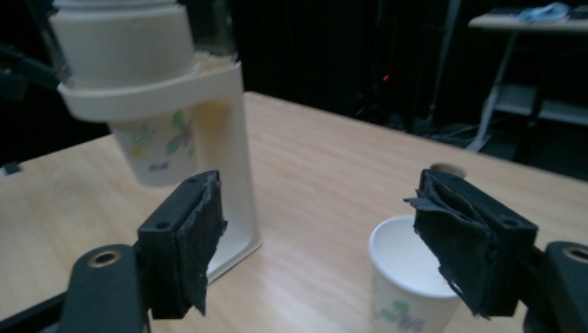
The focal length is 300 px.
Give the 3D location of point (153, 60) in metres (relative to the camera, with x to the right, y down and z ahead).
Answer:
(-0.088, -0.068, 0.189)

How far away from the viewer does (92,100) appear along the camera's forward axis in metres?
0.183

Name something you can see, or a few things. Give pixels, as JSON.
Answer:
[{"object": "loose cup", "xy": [408, 285]}]

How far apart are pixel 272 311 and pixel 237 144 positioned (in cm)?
14.6

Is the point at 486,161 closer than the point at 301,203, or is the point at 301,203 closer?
the point at 301,203

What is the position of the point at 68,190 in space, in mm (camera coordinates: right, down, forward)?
(-318, 33, 424)

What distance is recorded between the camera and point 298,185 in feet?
1.381

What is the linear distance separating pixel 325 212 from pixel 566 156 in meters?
0.949

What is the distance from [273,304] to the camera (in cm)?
26.3

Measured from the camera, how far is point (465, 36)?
1.795m

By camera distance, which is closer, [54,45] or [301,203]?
[54,45]

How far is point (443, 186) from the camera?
8.7 centimetres

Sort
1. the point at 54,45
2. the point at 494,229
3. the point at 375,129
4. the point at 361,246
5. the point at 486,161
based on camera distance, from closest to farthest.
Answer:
the point at 494,229 < the point at 54,45 < the point at 361,246 < the point at 486,161 < the point at 375,129

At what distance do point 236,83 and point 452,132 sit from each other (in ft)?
6.834

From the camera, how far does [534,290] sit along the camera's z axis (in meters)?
0.062

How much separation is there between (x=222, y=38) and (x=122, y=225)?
0.862ft

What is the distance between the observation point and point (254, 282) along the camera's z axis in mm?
284

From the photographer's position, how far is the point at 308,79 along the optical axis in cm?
182.9
